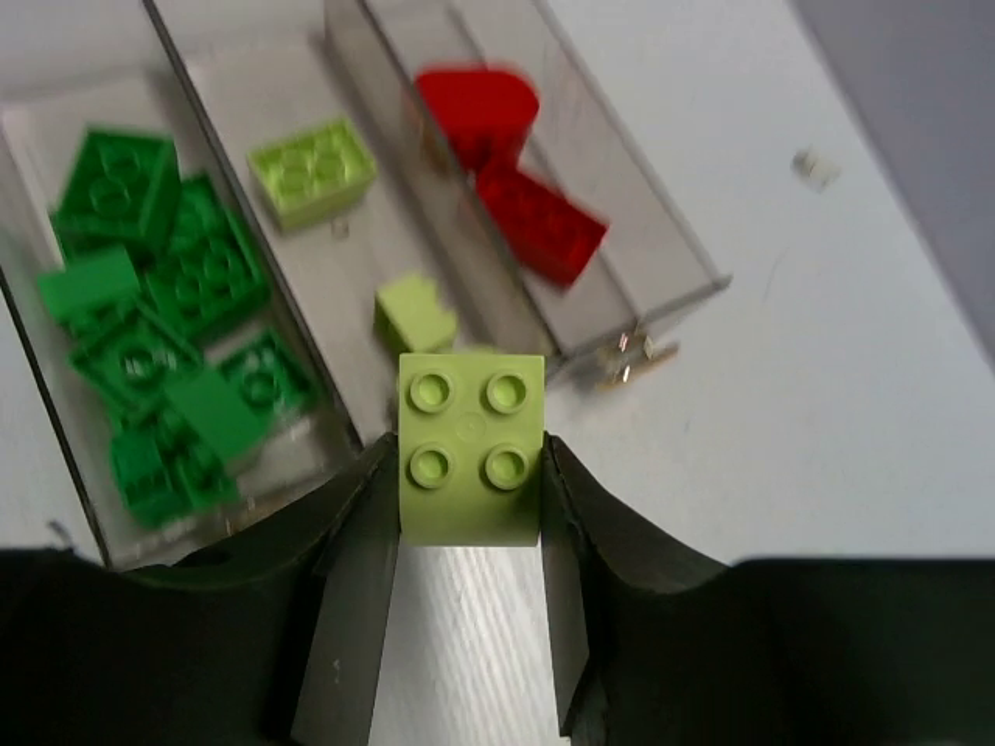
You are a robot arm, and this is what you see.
> In the real world, how wide is the lime brick at (471, 423)?
A. 1.2 in
B. 0.8 in
C. 0.4 in
D. 0.5 in
A
> Report the point-to-point distance between the red lego brick at (485, 108) and the lime brick at (471, 423).
A. 14.0 in
B. 8.0 in
B
> between the lime brick at (471, 423) and the red lego brick at (485, 108) which is further from camera
A. the lime brick
B. the red lego brick
B
